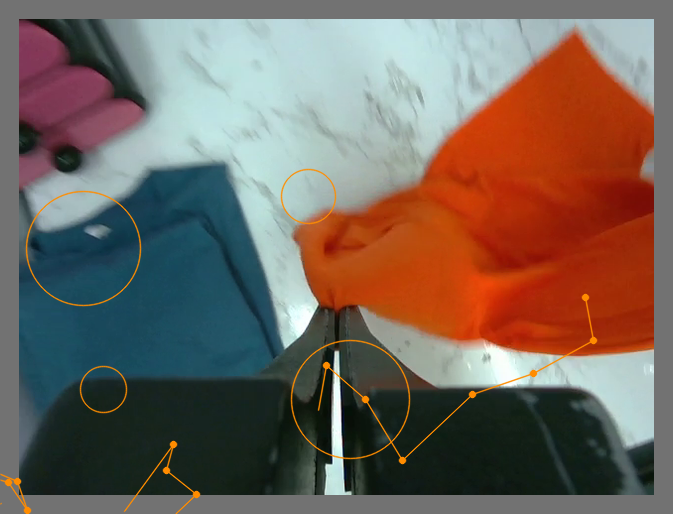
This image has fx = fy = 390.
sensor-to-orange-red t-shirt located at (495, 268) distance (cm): 37.6
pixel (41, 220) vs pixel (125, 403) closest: pixel (125, 403)
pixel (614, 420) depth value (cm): 41.2
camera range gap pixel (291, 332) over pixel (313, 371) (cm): 33.7
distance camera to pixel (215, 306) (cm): 39.2
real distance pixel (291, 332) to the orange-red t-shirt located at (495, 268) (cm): 22.0
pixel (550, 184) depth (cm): 39.9
